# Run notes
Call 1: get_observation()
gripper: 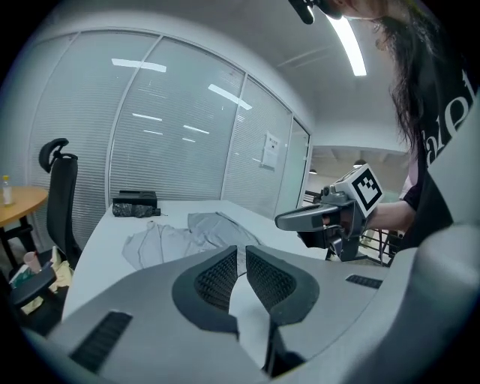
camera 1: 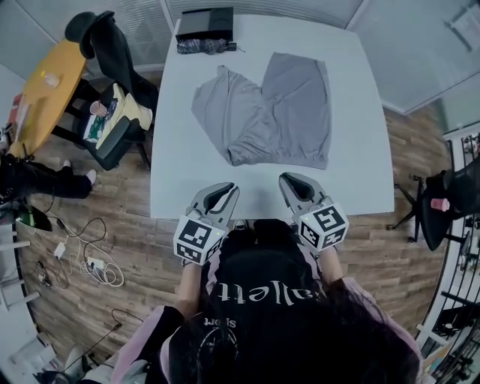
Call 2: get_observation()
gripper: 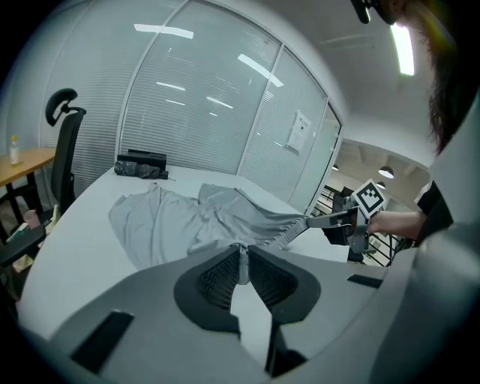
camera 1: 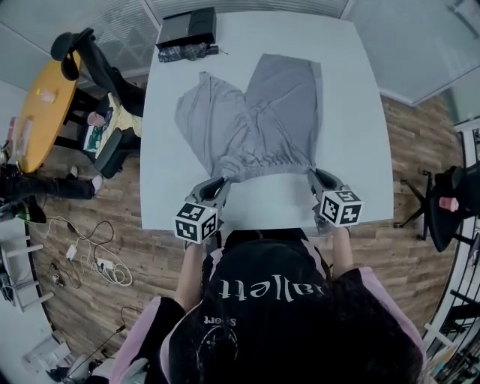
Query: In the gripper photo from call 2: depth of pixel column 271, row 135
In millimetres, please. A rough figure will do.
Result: 1107
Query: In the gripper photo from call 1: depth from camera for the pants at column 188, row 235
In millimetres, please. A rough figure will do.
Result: 434
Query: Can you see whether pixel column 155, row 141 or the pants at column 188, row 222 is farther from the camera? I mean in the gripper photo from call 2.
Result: pixel column 155, row 141
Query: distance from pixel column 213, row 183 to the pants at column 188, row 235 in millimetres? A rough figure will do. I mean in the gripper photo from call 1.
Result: 745
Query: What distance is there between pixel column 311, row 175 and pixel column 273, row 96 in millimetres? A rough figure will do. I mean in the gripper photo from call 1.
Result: 4301
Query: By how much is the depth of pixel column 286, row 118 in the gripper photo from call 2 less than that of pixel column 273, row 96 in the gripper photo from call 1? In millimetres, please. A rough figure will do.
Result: 271
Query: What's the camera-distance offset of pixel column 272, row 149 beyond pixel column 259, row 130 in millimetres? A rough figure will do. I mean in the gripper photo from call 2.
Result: 164
